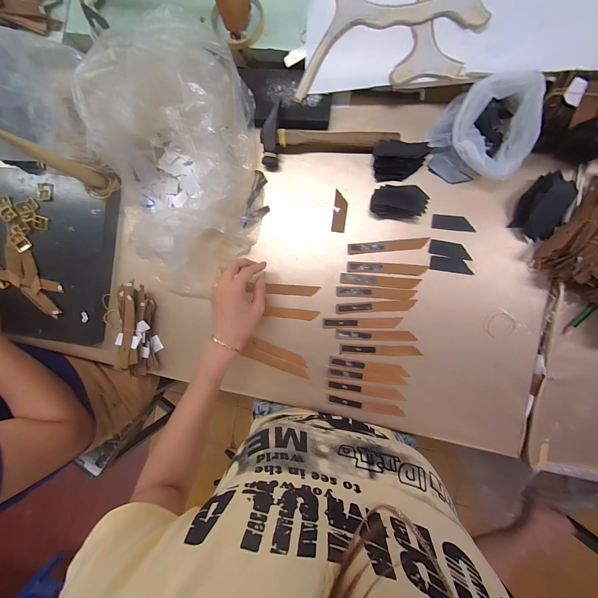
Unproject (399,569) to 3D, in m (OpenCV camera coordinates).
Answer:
(0.068, 0.184, 0.178)

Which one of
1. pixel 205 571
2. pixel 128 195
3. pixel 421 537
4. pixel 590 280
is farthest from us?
pixel 128 195

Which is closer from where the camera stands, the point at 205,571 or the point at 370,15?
the point at 205,571

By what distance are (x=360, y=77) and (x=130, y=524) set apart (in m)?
0.59

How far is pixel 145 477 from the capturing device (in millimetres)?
321

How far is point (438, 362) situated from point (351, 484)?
0.864 feet

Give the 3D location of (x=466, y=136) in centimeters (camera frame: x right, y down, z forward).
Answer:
(24.2, -23.5, 37.8)

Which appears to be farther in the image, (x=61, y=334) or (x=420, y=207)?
(x=61, y=334)

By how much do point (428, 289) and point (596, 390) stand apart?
279 mm

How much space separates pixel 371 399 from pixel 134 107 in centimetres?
55.8

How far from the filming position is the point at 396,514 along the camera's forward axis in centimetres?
21.5

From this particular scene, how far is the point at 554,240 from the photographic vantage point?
0.38 meters

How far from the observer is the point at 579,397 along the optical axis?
39.2cm

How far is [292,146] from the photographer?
0.42 metres

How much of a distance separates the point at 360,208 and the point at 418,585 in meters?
0.42

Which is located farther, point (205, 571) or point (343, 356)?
point (343, 356)

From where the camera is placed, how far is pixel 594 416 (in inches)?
15.30

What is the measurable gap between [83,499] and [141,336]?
1.52 meters

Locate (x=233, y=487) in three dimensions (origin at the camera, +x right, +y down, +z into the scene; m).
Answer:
(-0.054, 0.156, 0.216)

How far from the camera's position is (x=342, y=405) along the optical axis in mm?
430

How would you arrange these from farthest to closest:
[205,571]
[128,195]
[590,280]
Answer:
[128,195] > [590,280] > [205,571]

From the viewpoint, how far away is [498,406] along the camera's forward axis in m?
0.41

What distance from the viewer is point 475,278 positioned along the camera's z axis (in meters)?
0.41
